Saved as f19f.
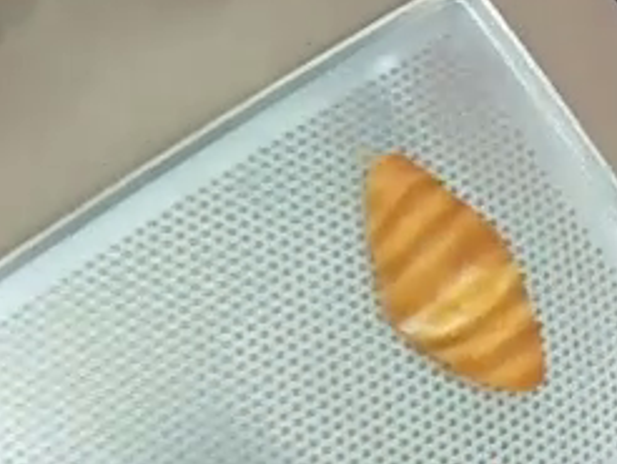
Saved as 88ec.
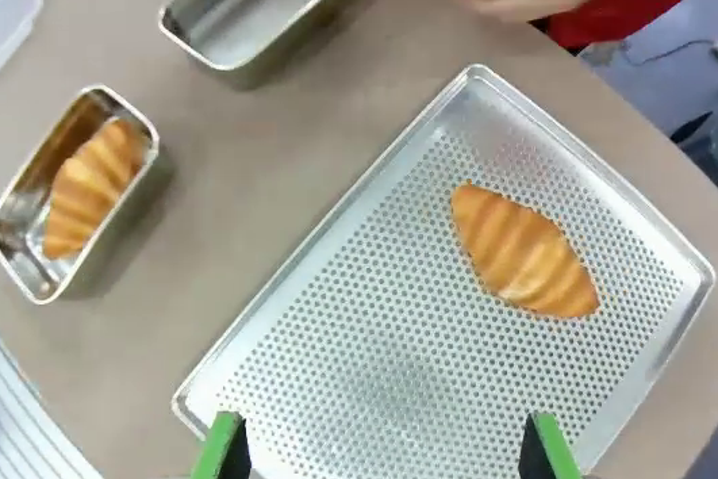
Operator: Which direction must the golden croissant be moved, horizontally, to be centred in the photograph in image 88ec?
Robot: Right.
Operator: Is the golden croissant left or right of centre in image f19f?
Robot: Right.
